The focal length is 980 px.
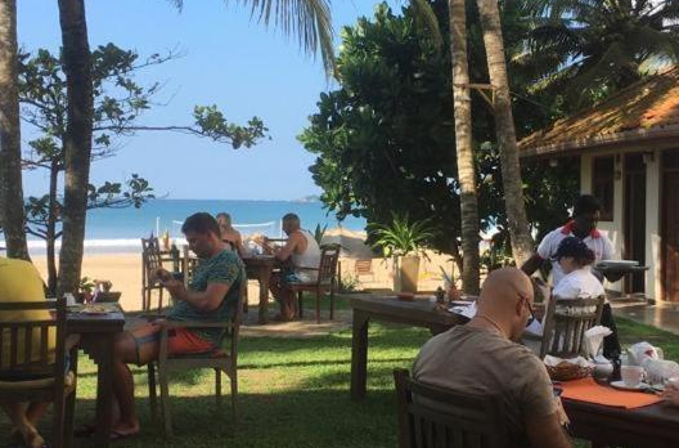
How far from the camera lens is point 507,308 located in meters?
3.45

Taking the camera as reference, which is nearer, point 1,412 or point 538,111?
point 1,412

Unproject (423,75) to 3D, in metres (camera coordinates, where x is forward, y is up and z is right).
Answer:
(17.72, 2.70, 1.54)

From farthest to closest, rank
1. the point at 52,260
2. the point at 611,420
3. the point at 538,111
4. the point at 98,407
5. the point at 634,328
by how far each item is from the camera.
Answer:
the point at 538,111 → the point at 52,260 → the point at 634,328 → the point at 98,407 → the point at 611,420

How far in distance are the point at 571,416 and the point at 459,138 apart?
30.7ft

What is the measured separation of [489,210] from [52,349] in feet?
46.6

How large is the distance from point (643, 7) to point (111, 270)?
15.1m

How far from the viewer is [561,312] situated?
5.54 metres

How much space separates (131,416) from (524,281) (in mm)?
3725

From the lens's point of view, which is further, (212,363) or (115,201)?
(115,201)

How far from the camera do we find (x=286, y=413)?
716cm

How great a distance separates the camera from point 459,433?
10.6 feet

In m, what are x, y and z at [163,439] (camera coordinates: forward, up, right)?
(6.41, -1.39, -1.12)

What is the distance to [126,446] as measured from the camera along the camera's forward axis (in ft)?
20.4

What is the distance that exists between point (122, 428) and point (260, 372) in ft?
8.44

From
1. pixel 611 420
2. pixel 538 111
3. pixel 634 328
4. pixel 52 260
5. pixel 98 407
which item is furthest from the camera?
pixel 538 111

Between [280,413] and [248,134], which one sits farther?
[248,134]

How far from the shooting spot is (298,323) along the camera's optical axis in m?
12.8

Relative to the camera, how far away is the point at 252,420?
6953 millimetres

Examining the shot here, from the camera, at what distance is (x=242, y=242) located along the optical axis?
49.2 feet

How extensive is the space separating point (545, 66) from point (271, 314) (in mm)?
8813

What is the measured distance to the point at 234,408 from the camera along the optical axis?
667 cm

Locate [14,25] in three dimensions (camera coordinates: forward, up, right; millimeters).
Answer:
(9669, 1910, -3107)
